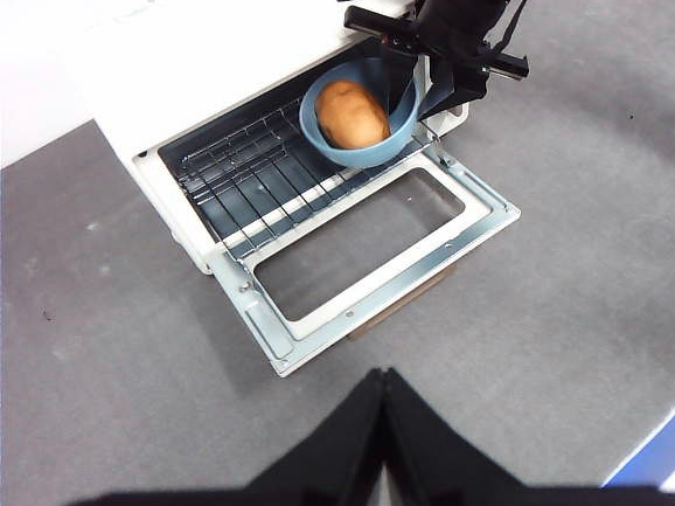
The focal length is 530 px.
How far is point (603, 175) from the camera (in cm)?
61.1
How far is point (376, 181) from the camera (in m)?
0.60
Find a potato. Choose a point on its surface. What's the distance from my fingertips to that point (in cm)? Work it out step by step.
Where the fingertips would meet: pixel (386, 406), depth ≈ 12.3 cm
Potato: pixel (352, 113), depth ≈ 52.2 cm
Ahead = object depth - fingertip depth = 52.2 - 12.3 = 39.9 cm
Right of the fingertips ≈ -3.1 cm
Down from the fingertips ≈ -19.2 cm
Straight-line distance = √(ahead² + right² + down²) = √(39.9² + (-3.1)² + (-19.2)²) = 44.4 cm
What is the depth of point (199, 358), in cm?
54.1
